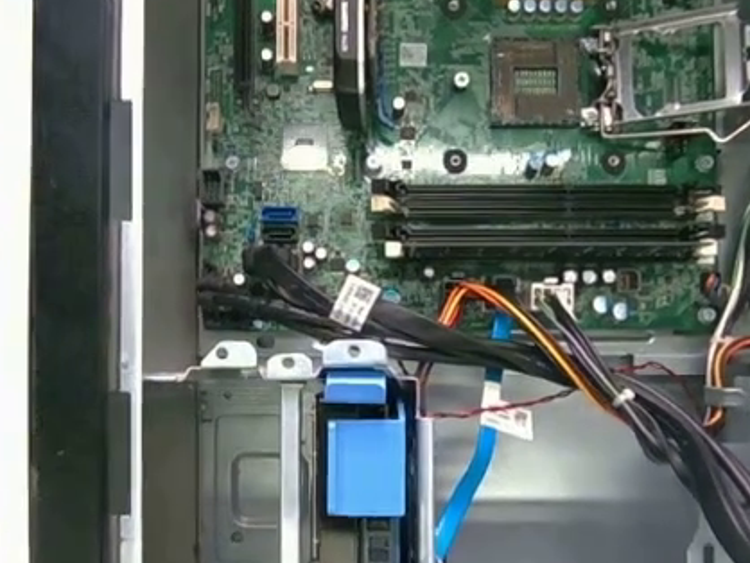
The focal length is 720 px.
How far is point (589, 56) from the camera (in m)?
0.340
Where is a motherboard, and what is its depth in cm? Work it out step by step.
Location: (406, 85)
Endpoints: (205, 124), (684, 124)
Size in the image = 684 - 205 = 479 px
Physical size ≈ 22.4 cm
Distance = focal length × physical size / size in the image = 720 × 22.4 / 479 = 33.7 cm
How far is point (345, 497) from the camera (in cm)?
19.5
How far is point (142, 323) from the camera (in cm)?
18.8
